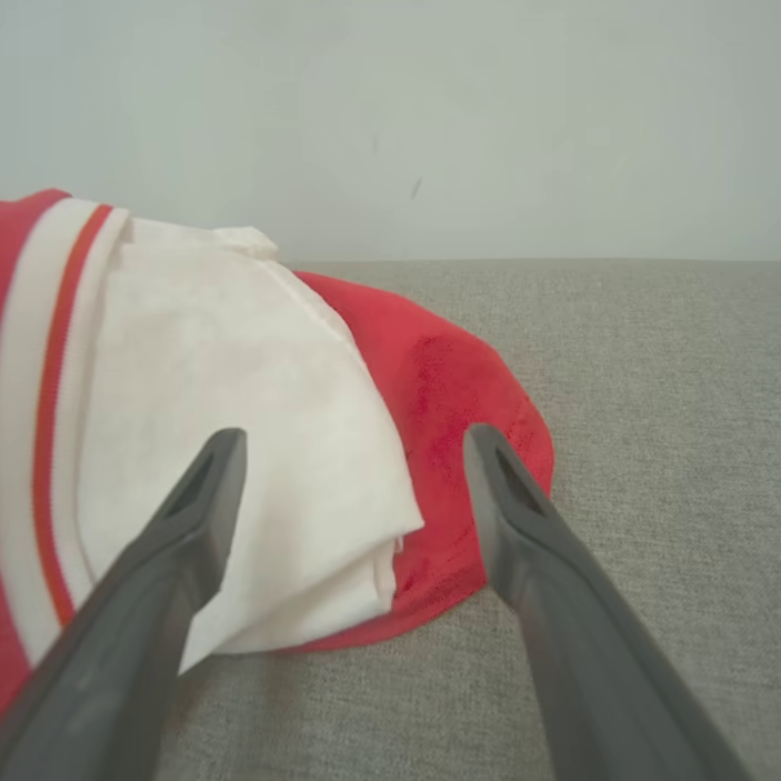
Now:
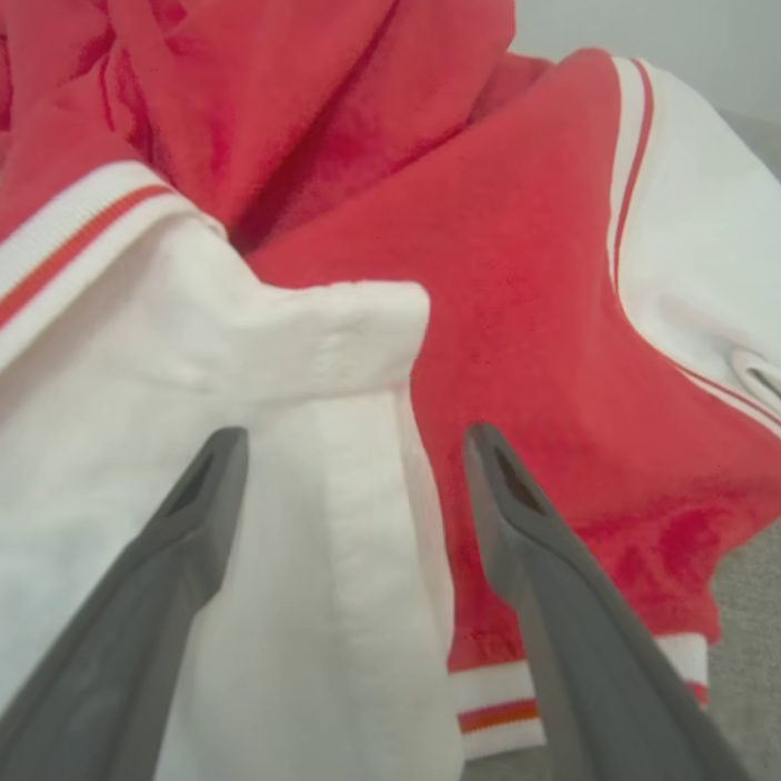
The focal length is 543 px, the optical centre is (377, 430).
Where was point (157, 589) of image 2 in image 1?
on the gripper
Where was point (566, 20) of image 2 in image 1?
[664, 209]
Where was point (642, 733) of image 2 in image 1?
on the gripper
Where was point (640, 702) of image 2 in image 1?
on the gripper
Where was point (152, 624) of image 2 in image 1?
on the gripper
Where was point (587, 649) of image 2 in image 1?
on the gripper
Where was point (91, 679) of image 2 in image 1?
on the gripper
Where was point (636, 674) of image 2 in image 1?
on the gripper
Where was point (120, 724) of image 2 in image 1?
on the gripper
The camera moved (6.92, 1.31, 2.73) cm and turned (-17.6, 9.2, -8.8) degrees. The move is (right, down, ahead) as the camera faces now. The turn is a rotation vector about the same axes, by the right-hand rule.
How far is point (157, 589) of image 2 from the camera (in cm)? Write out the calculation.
In image 1: it moves with the camera, so can't triangulate
Estimated depth ≈ 7.4 cm
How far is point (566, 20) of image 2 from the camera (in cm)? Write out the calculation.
In image 1: (664, 209)
Lens distortion: too large to triangulate
Estimated depth ≈ 38.1 cm
